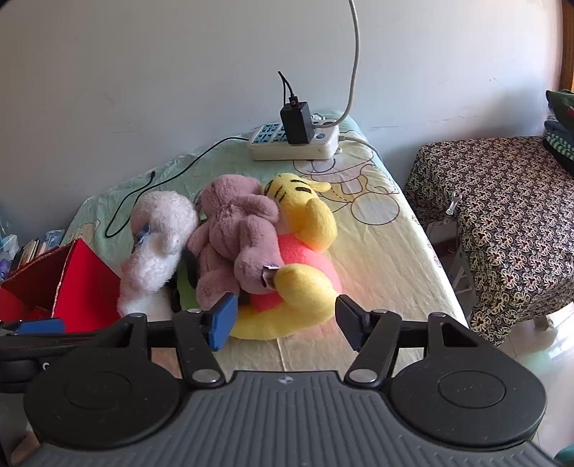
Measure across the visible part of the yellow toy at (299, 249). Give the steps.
Real size ≈ 16.2 cm
Opposite edges: (279, 337), (316, 181)
Apparent size = sqrt((316 - 279)^2 + (337 - 181)^2) = 160 px
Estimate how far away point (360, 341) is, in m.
0.092
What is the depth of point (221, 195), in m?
0.268
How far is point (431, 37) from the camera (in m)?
0.451
